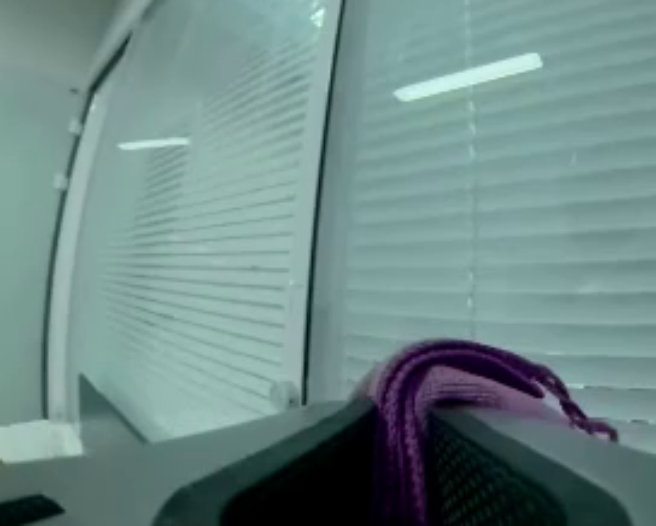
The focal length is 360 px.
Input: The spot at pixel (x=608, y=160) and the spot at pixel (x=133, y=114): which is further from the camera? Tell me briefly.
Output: It would be the spot at pixel (x=133, y=114).
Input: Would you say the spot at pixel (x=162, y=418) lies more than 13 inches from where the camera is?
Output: Yep
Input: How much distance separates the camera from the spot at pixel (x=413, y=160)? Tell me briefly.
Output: It's 12 inches away.
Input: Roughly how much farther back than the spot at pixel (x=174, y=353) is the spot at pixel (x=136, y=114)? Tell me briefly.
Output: The spot at pixel (x=136, y=114) sits 16 inches further back.
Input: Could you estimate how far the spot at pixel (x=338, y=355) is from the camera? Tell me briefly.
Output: It's 13 inches away.
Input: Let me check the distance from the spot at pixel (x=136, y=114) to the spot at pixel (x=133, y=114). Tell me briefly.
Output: 1 inch
